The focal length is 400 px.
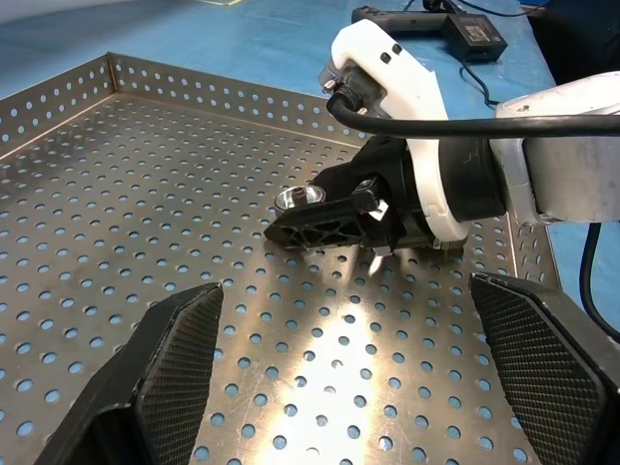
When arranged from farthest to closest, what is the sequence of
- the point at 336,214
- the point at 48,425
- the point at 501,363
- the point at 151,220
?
1. the point at 151,220
2. the point at 336,214
3. the point at 48,425
4. the point at 501,363

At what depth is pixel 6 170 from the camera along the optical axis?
0.272 metres

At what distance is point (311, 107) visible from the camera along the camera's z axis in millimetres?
345

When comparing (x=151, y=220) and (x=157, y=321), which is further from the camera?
(x=151, y=220)

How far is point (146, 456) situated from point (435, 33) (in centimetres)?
70.9

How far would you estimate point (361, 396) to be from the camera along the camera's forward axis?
180 millimetres

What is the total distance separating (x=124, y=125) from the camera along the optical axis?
0.332 meters

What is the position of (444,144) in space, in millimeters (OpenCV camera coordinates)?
(61, -40, 176)

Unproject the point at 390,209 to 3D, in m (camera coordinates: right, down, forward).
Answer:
(0.040, -0.012, 0.194)

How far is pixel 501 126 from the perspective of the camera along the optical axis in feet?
0.410

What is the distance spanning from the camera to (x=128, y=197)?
263 mm

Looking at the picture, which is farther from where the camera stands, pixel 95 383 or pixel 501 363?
pixel 501 363

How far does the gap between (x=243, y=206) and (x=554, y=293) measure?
216 millimetres

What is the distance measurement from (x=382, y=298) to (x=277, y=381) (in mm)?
78

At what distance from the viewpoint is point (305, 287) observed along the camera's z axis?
0.224 metres

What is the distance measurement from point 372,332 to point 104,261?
0.155m

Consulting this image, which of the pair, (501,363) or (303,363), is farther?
(303,363)

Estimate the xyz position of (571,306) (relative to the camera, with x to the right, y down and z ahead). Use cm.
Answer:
(5.1, 1.5, 7.6)

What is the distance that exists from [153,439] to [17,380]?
0.494 feet

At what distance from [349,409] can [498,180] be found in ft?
0.396

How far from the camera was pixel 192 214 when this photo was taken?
0.259 meters

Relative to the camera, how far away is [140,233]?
239mm

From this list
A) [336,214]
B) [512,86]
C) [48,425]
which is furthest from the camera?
[512,86]
